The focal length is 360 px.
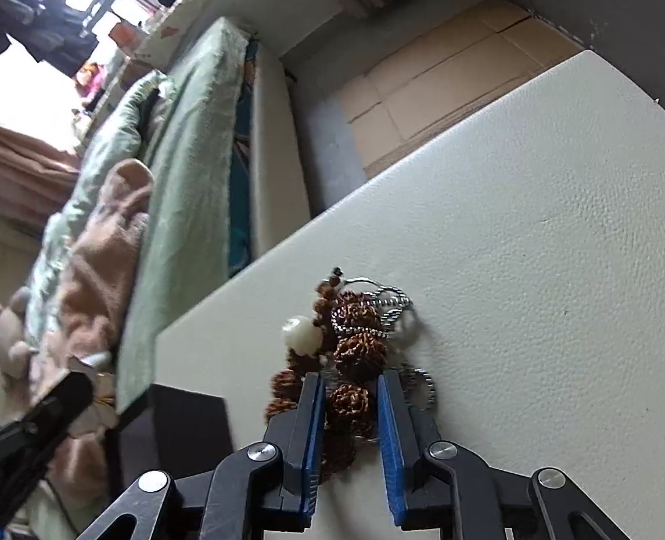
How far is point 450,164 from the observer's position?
0.181 m

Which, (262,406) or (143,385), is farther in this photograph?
(143,385)

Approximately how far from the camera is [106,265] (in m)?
0.446

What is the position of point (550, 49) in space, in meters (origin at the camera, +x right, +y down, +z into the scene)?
(0.532, -0.565, 0.644)

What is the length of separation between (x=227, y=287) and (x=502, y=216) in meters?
0.211

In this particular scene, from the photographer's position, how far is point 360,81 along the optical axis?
108.2 cm

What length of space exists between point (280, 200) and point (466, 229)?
601 mm

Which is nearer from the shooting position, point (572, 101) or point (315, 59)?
point (572, 101)

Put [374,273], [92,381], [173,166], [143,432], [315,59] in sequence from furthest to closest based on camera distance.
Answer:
[315,59] → [173,166] → [143,432] → [374,273] → [92,381]

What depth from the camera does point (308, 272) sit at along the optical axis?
8.84 inches

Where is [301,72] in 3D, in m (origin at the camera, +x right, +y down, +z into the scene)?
(-0.141, -0.866, 1.393)

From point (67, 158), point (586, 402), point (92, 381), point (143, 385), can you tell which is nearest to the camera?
point (586, 402)

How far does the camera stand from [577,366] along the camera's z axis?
10.8cm

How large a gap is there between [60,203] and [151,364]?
6.546 ft

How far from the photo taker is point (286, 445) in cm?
8.1

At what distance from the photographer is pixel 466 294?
0.151 meters

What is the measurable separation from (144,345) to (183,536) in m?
0.349

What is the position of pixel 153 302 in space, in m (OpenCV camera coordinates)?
(-0.214, 0.036, 0.387)

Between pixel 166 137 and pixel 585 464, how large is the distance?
0.833 m

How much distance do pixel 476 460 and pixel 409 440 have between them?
0.058 ft

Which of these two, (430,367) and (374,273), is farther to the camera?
(374,273)

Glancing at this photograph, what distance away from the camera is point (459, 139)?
7.22 inches

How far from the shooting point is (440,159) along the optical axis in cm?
18.7
